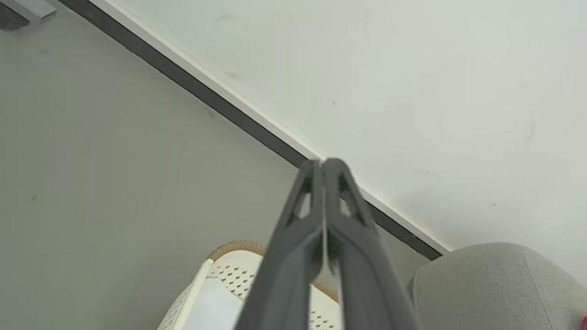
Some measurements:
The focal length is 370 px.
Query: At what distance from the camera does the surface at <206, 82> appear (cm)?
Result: roughly 76.5 centimetres
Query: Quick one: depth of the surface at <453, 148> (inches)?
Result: roughly 31.1 inches
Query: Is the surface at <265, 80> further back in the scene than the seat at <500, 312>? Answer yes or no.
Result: yes
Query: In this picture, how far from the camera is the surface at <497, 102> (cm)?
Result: roughly 70.2 centimetres
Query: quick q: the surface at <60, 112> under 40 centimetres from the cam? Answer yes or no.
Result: no
